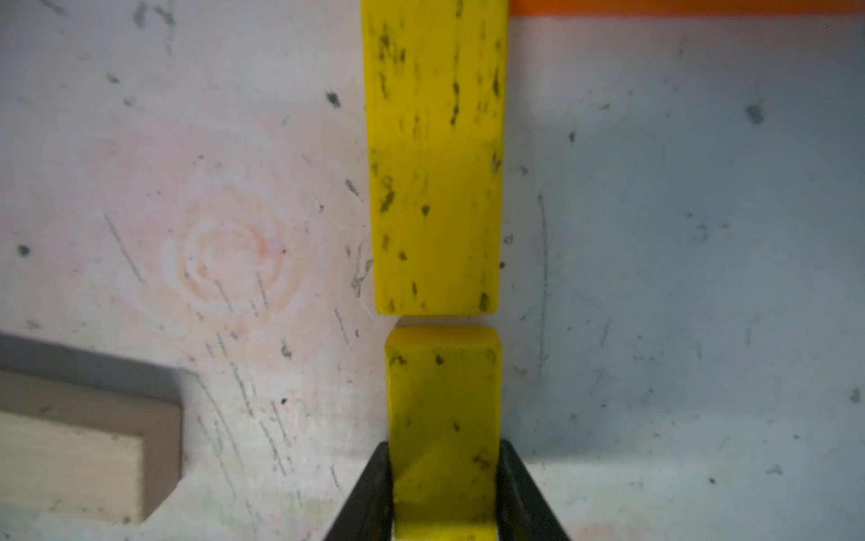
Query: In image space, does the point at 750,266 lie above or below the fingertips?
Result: above
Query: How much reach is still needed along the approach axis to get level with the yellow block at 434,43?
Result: approx. 1.3 cm
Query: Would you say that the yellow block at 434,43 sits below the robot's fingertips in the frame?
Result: nope
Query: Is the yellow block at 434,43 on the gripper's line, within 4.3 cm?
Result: nope
